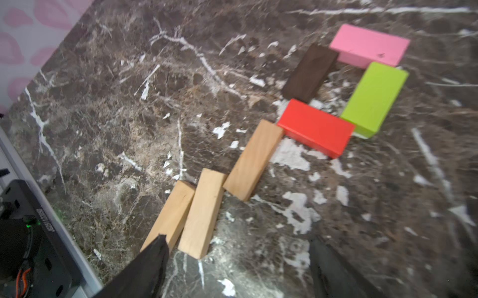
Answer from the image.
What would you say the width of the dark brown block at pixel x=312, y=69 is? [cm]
3.0
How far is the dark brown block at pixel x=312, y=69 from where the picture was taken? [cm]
16.8
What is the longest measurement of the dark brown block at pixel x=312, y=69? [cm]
6.1
